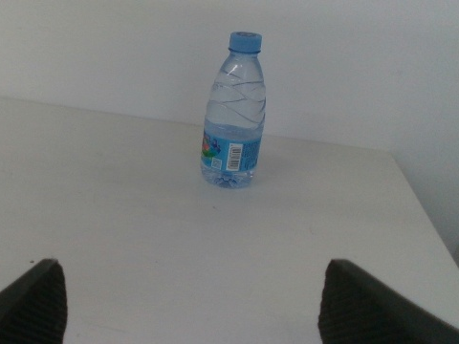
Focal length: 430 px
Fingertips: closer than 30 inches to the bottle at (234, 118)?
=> Yes
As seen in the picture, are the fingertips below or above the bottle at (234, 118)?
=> Below
